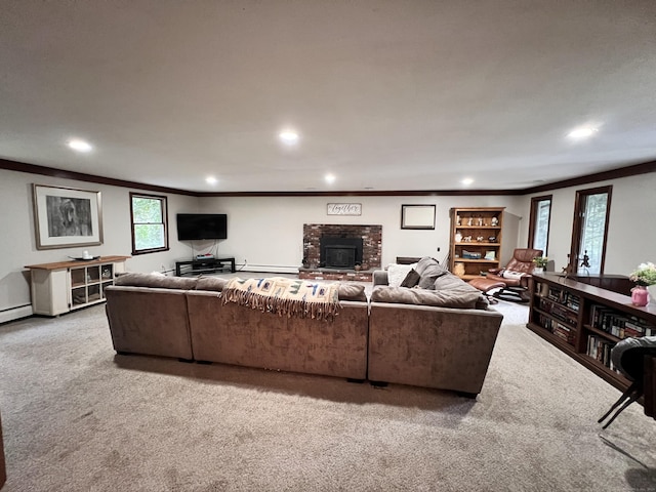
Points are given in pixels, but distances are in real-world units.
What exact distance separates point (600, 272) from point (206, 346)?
5764mm

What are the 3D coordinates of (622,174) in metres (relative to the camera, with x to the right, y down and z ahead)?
(4.19, -1.01, 3.81)

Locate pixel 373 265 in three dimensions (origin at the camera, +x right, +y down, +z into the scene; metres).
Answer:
(1.21, 0.53, 7.09)

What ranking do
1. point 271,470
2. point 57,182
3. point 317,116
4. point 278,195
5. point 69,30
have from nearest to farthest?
point 69,30
point 271,470
point 317,116
point 57,182
point 278,195

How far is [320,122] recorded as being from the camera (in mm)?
2207

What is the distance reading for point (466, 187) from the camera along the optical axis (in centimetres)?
614

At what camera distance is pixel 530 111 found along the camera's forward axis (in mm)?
1950

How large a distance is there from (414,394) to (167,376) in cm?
227

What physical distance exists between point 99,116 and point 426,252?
259 inches

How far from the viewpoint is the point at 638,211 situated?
11.8 feet

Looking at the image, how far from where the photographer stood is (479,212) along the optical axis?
6641mm

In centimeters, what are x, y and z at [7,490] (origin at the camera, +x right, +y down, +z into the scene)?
(-175, 133, 146)

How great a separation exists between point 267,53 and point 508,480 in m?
2.66

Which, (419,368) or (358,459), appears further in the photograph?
(419,368)

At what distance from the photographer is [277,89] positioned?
1.67 meters

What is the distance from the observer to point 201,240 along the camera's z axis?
25.4ft

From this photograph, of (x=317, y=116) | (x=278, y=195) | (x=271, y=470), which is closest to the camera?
(x=271, y=470)

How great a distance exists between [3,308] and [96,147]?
2912 mm

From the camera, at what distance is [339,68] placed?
144cm

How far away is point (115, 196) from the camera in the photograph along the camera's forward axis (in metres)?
5.42

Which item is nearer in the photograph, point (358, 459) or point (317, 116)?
point (358, 459)

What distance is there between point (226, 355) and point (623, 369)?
123 inches

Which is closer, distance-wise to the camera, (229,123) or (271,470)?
(271,470)
